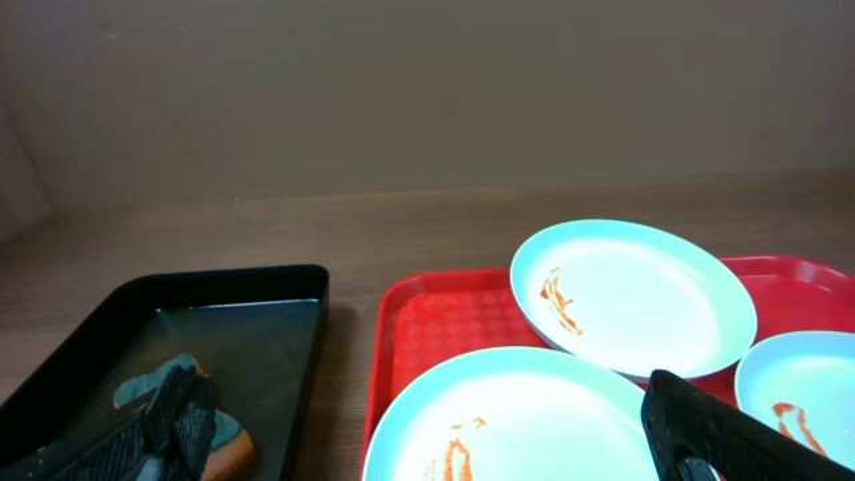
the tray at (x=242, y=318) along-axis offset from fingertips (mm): 240
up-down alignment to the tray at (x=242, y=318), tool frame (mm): 155 down
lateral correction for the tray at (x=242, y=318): left
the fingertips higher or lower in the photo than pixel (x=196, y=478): higher
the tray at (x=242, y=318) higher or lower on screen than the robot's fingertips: higher
